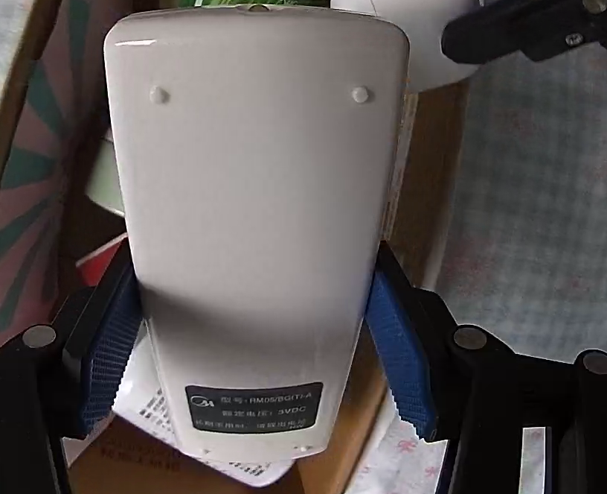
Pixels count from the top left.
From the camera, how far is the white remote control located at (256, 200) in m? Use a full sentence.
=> Looking through the camera, the white remote control located at (256, 200) is about 0.088 m away.
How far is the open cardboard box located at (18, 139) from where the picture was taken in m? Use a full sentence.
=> As far as I can tell, the open cardboard box located at (18, 139) is 0.146 m from the camera.
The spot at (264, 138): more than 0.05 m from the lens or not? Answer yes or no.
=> Yes.
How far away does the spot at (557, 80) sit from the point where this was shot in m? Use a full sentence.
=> From where the picture was taken, the spot at (557, 80) is about 0.278 m away.
